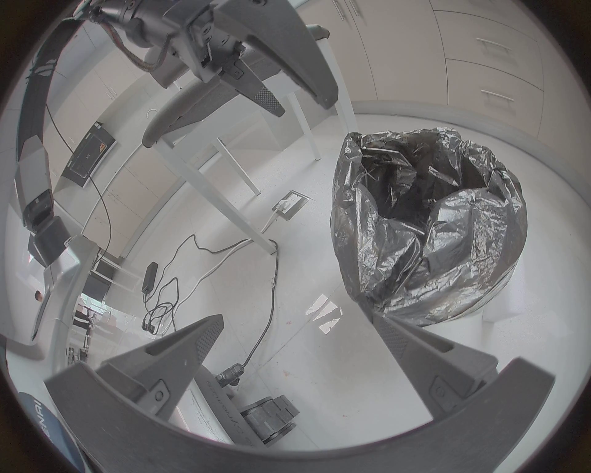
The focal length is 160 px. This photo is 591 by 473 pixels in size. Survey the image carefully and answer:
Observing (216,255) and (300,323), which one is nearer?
(300,323)

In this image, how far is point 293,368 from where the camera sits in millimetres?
292

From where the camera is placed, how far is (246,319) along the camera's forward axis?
409 mm

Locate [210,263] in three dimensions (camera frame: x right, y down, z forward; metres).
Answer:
(-0.358, 0.110, 0.617)

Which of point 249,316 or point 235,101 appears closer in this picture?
point 235,101

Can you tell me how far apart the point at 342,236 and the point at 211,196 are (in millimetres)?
301

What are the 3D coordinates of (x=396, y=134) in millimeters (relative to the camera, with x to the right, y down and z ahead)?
(150, -151, 185)

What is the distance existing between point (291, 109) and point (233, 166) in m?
0.588

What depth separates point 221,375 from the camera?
9.30 inches

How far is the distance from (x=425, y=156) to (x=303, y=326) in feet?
1.295

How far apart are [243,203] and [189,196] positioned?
94.1cm

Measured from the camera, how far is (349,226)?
11.0cm

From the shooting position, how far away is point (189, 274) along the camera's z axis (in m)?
0.641

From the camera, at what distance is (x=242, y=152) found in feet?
4.338

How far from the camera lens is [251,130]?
985mm

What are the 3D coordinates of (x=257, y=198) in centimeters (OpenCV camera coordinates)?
(-18.2, -18.0, 72.9)

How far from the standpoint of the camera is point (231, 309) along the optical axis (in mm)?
449

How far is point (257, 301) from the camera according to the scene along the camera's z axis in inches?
16.87

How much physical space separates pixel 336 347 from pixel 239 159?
1437 mm

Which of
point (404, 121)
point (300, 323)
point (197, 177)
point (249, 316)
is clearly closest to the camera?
point (197, 177)

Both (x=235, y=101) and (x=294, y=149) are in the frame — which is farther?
(x=294, y=149)

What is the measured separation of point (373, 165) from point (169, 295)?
0.929 metres

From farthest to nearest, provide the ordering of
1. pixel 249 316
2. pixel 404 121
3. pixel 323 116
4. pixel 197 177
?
1. pixel 323 116
2. pixel 404 121
3. pixel 249 316
4. pixel 197 177
